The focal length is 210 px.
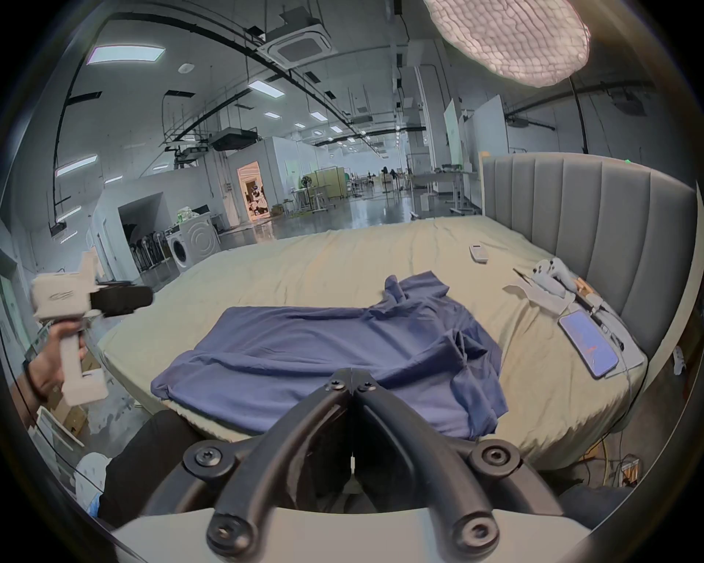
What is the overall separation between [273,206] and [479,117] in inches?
256.27

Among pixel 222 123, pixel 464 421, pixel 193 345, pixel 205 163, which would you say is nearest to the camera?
pixel 464 421

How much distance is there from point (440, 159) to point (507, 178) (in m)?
5.20

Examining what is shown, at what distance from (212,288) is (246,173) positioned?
25.081 feet

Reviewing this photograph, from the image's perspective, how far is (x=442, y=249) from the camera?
694 millimetres

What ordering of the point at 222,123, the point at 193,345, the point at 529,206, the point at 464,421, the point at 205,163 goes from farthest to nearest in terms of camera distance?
the point at 205,163 → the point at 222,123 → the point at 529,206 → the point at 193,345 → the point at 464,421

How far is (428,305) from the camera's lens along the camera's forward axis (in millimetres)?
406

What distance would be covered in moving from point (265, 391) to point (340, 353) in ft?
0.49

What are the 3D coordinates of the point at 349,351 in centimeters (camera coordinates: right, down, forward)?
(-0.5, 12.6, 36.2)

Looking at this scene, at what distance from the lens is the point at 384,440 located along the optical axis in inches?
2.44

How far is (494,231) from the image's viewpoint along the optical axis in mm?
760

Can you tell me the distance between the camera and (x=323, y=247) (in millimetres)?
937

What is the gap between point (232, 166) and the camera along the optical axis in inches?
246.38

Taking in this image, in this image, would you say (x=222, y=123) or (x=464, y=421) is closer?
(x=464, y=421)

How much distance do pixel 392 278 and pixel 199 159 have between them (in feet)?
28.62

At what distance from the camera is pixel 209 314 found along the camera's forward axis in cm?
56.4

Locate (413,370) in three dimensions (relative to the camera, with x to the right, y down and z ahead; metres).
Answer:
(0.081, 0.119, 0.255)

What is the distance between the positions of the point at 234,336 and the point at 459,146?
4.21 m

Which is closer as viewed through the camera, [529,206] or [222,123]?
[529,206]

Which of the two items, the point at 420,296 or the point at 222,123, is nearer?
the point at 420,296

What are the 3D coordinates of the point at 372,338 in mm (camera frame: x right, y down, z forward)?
(39, 106, 383)

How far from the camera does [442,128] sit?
4.26m

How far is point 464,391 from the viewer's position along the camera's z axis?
0.22 m
